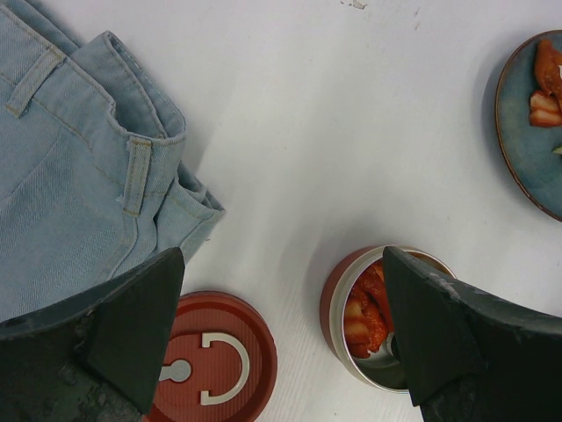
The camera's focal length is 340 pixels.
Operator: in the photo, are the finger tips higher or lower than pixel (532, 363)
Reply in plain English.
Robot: The finger tips are higher in the photo.
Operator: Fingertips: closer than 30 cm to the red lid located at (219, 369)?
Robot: yes
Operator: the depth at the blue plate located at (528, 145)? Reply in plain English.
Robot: I'd say 35.9 cm.
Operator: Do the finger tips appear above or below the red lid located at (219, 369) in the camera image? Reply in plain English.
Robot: The finger tips appear above the red lid located at (219, 369) in the camera image.
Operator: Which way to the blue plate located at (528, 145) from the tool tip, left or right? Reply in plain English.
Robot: Right, no doubt.
